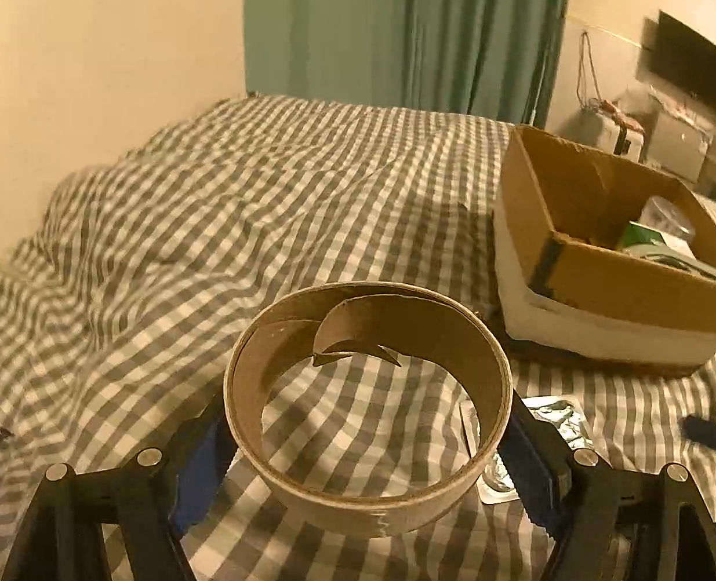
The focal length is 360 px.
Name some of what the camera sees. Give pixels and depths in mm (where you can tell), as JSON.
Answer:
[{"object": "television", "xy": [691, 62]}, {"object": "open cardboard box", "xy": [611, 252], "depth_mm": 157}, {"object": "brown cardboard ring", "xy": [368, 496]}]

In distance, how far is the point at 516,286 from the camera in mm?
217

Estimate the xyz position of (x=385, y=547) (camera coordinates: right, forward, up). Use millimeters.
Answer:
(11, 120, -107)

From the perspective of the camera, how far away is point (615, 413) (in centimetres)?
19.7

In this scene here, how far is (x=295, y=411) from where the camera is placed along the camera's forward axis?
6.85 inches

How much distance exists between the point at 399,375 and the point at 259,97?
0.628m

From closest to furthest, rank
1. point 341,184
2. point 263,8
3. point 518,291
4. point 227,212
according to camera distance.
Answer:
point 518,291
point 227,212
point 341,184
point 263,8

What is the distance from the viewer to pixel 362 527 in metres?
0.076

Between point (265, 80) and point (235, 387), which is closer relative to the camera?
point (235, 387)

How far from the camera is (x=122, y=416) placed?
130 millimetres

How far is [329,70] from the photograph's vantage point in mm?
1067

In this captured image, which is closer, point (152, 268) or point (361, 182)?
point (152, 268)

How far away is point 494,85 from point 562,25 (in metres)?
0.627

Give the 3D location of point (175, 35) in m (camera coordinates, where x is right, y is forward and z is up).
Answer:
(-0.294, 0.407, 0.406)

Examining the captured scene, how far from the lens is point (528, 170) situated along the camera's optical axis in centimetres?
21.7

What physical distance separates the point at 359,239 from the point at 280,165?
164mm

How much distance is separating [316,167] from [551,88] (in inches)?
79.67

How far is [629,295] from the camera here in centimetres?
16.9
